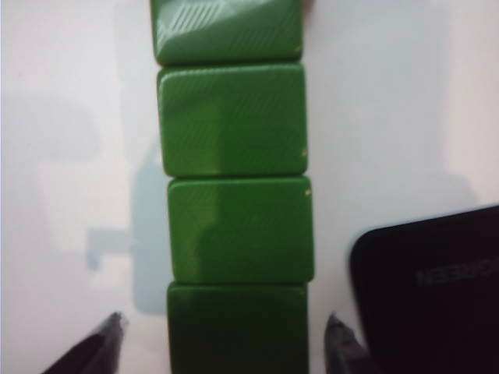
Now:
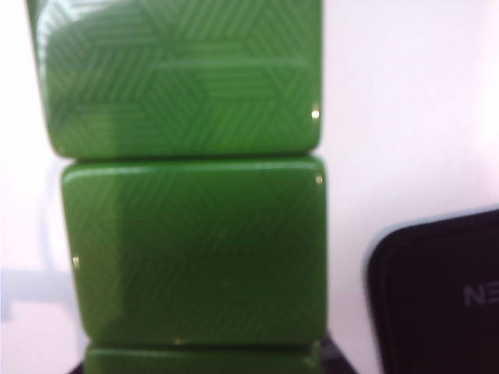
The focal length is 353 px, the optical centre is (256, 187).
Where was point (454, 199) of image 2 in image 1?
[406, 209]
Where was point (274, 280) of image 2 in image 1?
[282, 244]
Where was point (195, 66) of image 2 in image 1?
[242, 130]
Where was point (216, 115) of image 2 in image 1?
[252, 154]
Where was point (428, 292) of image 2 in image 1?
[391, 275]
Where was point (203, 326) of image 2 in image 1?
[242, 271]
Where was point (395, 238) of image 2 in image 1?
[366, 236]
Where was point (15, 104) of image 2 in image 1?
[115, 145]
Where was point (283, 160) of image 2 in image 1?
[287, 177]
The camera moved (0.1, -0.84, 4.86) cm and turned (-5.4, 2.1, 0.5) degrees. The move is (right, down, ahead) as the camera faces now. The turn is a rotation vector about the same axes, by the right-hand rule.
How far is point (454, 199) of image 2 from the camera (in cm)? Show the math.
In image 1: (406, 209)
Lens distortion: small
Without the rotation = (406, 209) rotated by (5.4, -2.1, -0.5) degrees = (391, 174)
Disparity in x = 391 − 454 = -63 px
Pixels from centre = 391 − 256 = 135 px
Depth = (focal length × move right − pixels from centre × move ahead) / disparity = (353 × 0.1 − 135 × 4.86) / (-63) = (35.3 − 656.1) / (-63) = -620.8 / (-63) = 9.9 cm
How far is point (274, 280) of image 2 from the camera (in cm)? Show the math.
In image 1: (282, 244)
Lens distortion: small
Without the rotation = (282, 244) rotated by (5.4, -2.1, -0.5) degrees = (269, 210)
Disparity in y = 210 − 280 = -70 px
Pixels from centre = 210 − 187 = 23 px
Depth = (focal length × move down − pixels from centre × move ahead) / disparity = (353 × (-0.84) − 23 × 4.86) / (-70) = (-296.52 − 111.78) / (-70) = -408.3 / (-70) = 5.8 cm
